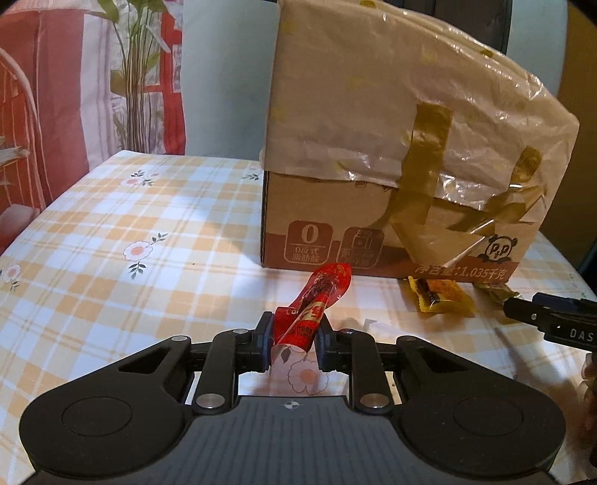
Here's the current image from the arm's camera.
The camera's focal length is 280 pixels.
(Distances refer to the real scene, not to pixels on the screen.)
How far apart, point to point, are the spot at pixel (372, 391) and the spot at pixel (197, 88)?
117.2 centimetres.

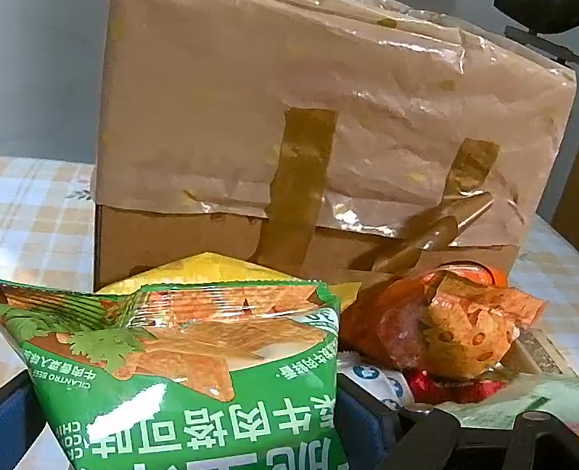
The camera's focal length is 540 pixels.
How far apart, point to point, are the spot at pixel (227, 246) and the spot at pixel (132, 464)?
21.3 centimetres.

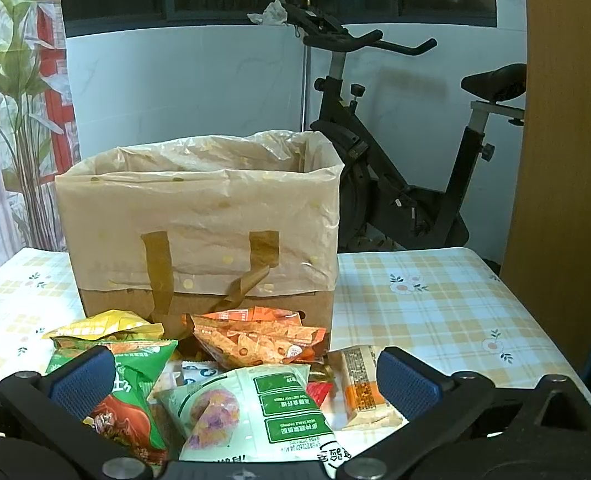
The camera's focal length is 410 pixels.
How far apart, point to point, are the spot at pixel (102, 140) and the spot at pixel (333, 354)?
115.7 centimetres.

